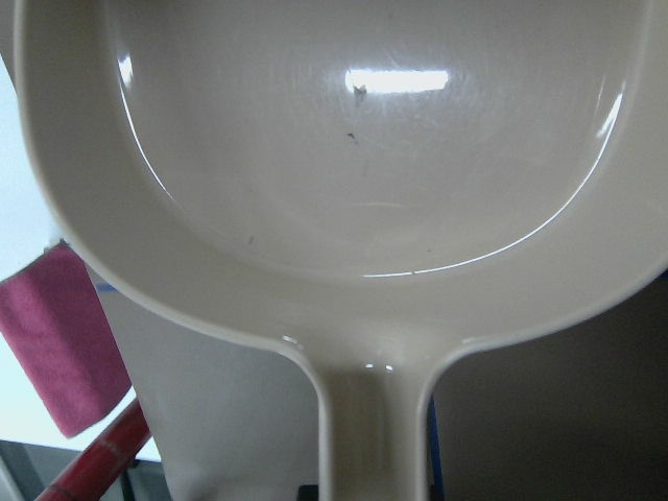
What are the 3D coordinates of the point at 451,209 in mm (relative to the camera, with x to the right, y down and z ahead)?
(43, -16, 178)

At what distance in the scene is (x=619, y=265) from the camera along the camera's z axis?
0.145 meters

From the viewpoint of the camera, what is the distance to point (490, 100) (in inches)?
6.72

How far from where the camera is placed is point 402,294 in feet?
0.553

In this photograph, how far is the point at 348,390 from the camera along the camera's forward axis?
142 millimetres

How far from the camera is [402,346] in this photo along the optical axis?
14.6cm

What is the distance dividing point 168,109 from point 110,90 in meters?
0.022

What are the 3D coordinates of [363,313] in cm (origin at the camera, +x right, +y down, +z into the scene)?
(1.0, 2.0, 16.0)

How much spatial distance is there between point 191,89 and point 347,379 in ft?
0.389

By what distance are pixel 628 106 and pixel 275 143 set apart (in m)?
0.123

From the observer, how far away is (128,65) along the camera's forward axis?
178mm

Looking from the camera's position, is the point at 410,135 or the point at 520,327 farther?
the point at 410,135

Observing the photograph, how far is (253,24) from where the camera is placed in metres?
0.170

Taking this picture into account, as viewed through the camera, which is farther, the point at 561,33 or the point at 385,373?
the point at 561,33

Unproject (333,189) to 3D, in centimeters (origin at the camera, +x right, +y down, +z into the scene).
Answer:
(0.0, -2.4, 18.1)

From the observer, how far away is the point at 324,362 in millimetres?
144

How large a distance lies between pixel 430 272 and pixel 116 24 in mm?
144

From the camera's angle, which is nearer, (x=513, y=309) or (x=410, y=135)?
(x=513, y=309)

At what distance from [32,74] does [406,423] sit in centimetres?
16.0

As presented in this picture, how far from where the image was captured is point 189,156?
0.603 ft

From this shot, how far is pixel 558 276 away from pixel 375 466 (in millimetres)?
82
